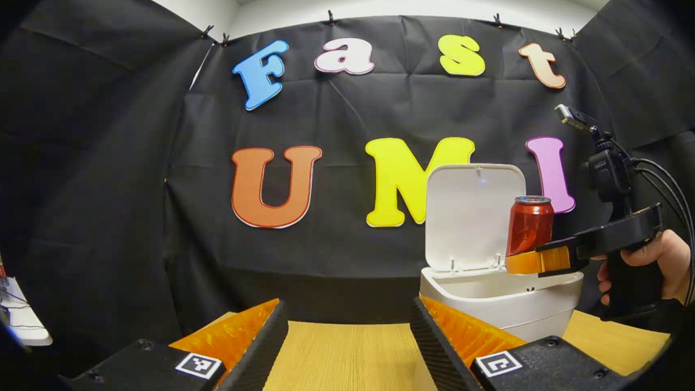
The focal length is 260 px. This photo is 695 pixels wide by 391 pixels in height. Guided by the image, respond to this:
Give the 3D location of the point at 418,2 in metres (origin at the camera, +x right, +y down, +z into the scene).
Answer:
(0.335, -1.063, 0.873)

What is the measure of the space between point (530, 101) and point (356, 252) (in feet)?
2.799

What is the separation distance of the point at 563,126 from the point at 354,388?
3.437 ft

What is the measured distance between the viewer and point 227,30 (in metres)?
0.962

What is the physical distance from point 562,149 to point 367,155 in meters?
0.684

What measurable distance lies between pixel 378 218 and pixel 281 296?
390 millimetres

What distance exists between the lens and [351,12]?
89.7cm

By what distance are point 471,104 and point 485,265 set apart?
0.642m

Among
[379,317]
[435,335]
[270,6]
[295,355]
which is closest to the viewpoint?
[435,335]

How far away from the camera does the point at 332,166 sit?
779 millimetres

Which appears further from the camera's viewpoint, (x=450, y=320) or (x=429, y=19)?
(x=429, y=19)

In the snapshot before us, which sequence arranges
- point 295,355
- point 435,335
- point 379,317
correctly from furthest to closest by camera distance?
point 379,317, point 295,355, point 435,335

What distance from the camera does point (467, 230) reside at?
399 millimetres

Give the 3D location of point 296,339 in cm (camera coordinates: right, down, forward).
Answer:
(-13.3, 41.9, 55.7)

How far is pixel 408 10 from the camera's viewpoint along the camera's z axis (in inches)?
33.95

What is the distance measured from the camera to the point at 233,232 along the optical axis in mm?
742

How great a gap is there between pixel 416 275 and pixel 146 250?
829mm

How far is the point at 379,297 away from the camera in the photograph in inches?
26.76

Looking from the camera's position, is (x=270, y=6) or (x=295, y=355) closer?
(x=295, y=355)

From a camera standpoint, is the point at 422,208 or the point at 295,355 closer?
the point at 295,355

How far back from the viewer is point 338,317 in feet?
2.223

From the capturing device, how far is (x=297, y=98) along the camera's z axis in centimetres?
83.3

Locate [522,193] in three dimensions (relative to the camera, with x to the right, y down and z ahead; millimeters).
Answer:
(310, -3, 381)
